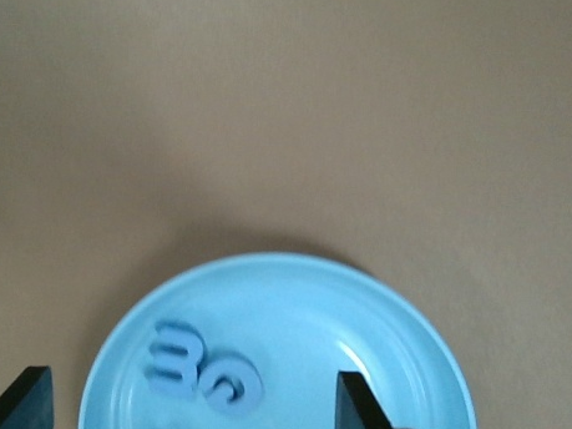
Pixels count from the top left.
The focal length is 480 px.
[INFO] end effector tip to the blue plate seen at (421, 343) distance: 5 in
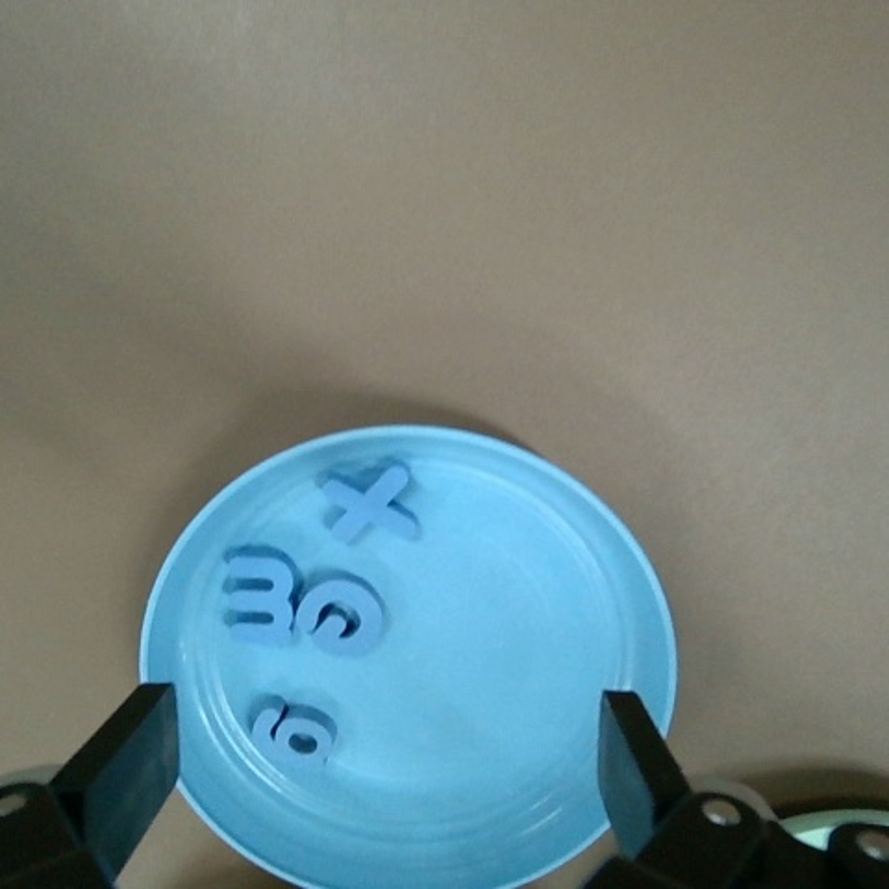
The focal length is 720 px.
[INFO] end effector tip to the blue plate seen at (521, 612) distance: 5 in
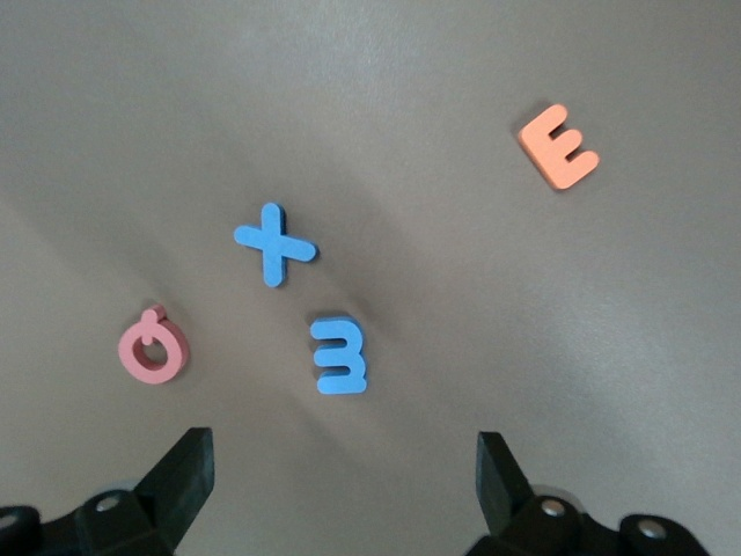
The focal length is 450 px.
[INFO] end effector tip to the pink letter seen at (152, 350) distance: 5 in
